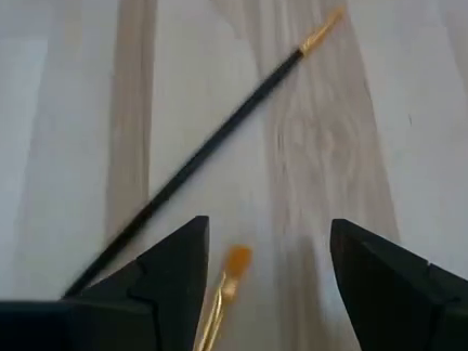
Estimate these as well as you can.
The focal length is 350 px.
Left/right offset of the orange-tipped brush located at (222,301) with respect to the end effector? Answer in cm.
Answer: 1.6 to the left
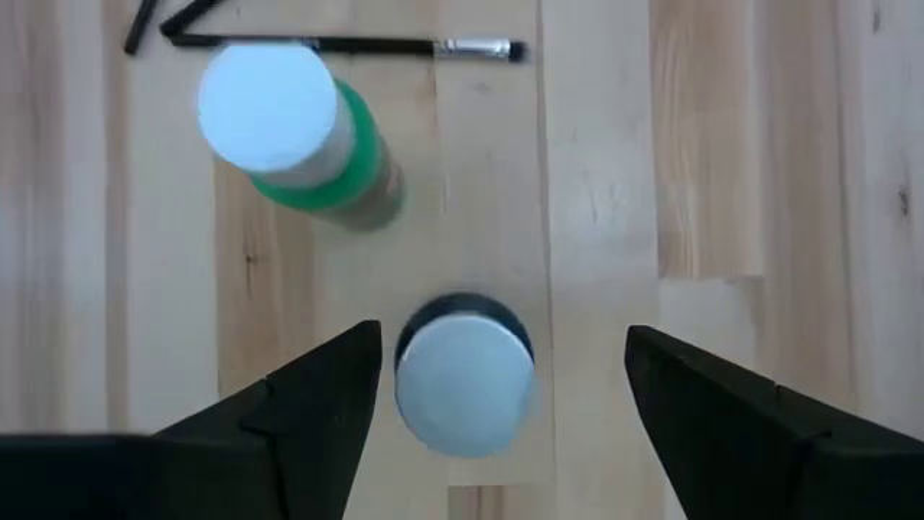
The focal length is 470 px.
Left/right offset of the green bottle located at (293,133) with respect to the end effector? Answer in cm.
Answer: 4.2 to the left
